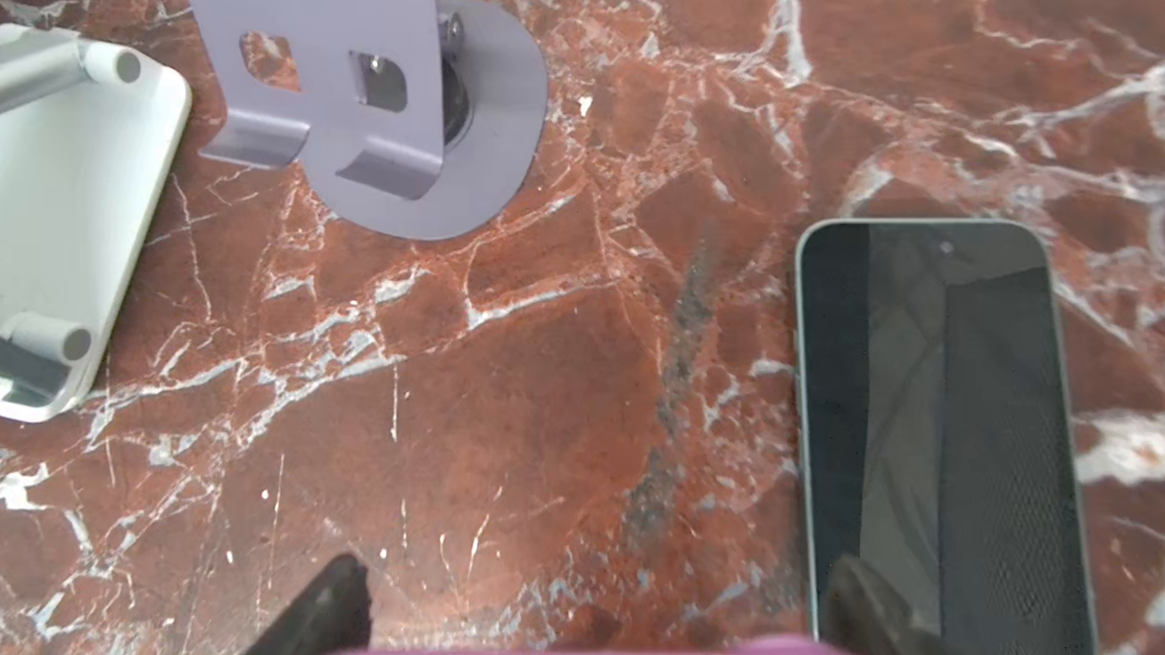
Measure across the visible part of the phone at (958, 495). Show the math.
Physical span ≈ 7.4 cm
Opposite edges: (806, 513), (1075, 482)
Span in the image = √((1075 - 806)² + (513 - 482)²) = 271 px
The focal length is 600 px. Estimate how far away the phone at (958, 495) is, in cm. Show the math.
Depth = focal length × physical span / span in the image = 600 × 7.4 / 271 = 16.4 cm
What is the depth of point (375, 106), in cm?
14.7
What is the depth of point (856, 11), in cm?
20.4
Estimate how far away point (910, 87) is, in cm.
19.8
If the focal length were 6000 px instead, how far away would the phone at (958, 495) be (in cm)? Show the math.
Depth = focal length × physical span / span in the image = 6000 × 7.4 / 271 = 163.8 cm
